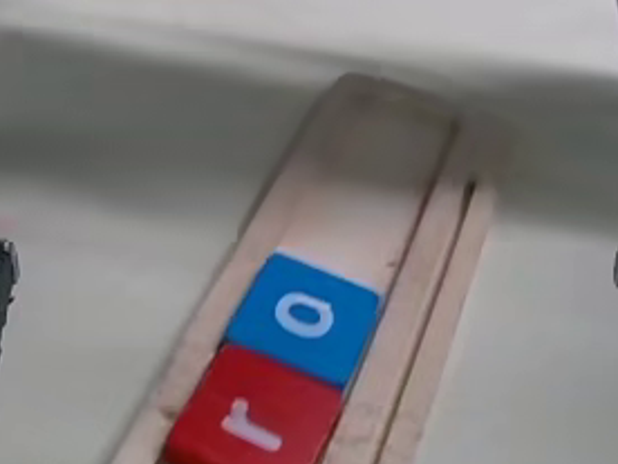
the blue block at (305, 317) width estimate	3.1 centimetres
